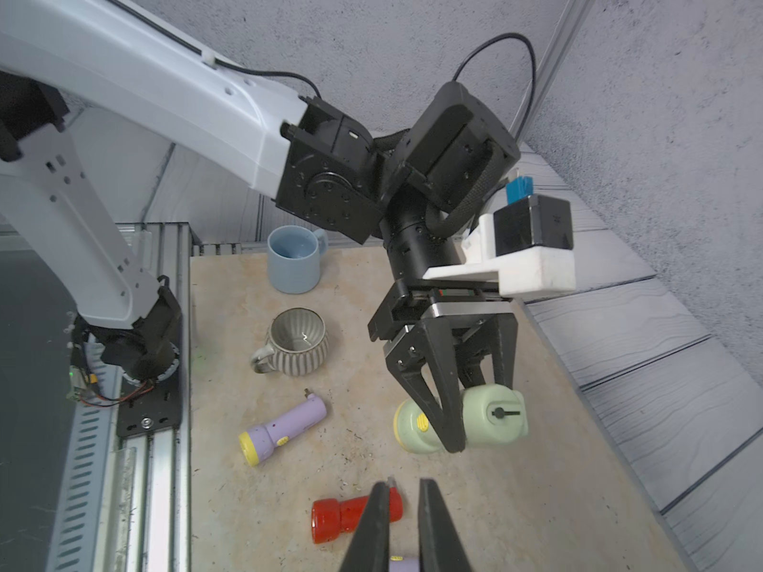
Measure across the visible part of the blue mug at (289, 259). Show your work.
True size ≈ 9.1 cm
Edge pixels: (267, 259), (320, 259)
Size in the image = 320 − 267 = 53 px
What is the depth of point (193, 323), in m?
0.54
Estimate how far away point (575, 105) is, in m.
0.65
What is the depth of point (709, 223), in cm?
49.8
